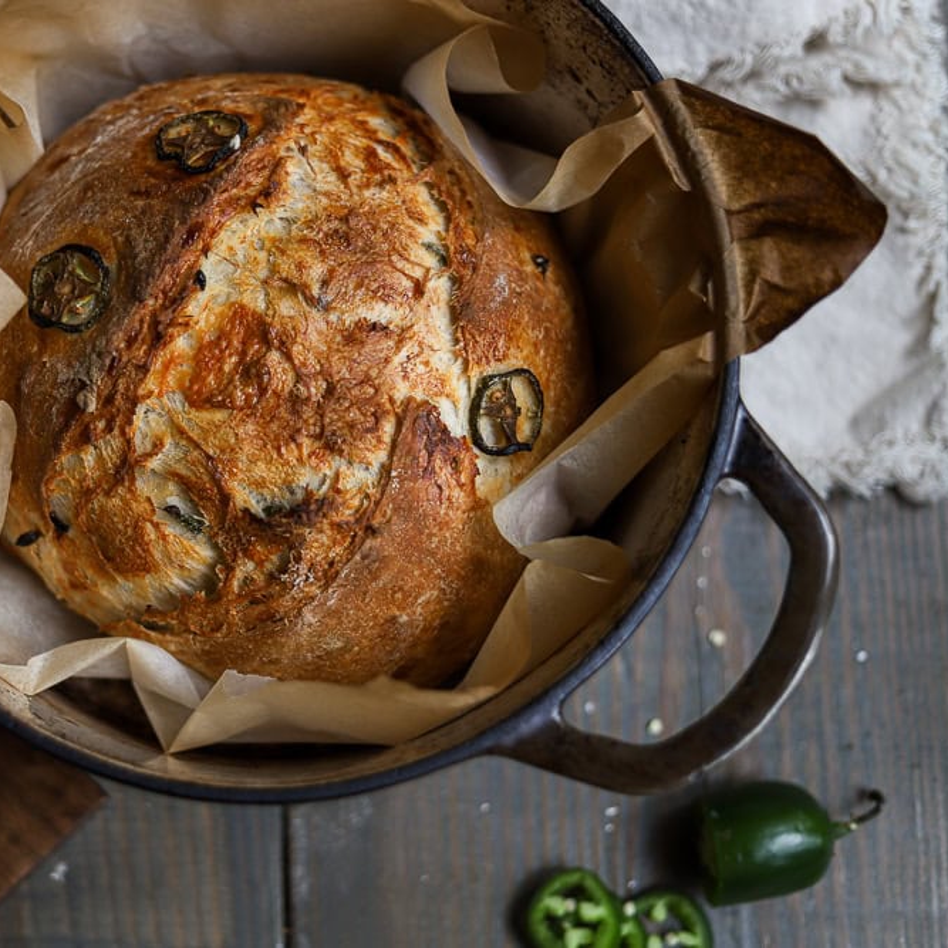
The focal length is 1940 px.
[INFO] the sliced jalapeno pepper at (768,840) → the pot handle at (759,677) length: 15.5 cm
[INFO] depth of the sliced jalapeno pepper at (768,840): 73.5 cm
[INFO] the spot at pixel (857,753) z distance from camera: 77.9 cm
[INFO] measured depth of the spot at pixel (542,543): 62.8 cm
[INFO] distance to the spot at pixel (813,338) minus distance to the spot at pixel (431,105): 10.7 cm
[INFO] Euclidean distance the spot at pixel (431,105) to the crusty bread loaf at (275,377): 12.1 cm
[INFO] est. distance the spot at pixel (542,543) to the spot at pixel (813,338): 21.0 cm
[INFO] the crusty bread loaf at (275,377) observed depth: 61.8 cm
